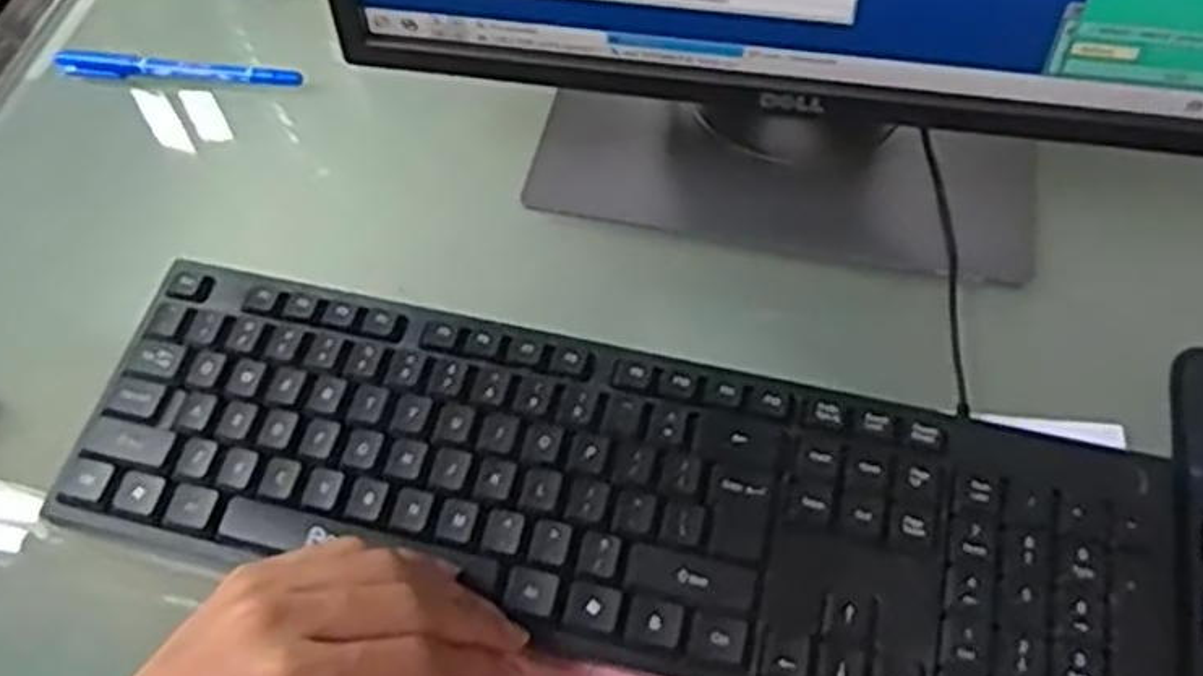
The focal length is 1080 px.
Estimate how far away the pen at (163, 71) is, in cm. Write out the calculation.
Opposite edges: (51, 61), (304, 80)
Actual size parallel to the image plane ≈ 14.1 cm
Apparent size = √((304 − 51)² + (80 − 61)²) = 254 px
Distance from the camera = focal length × actual size ÷ apparent size = 1080 × 14.1 ÷ 254 = 60.0 cm
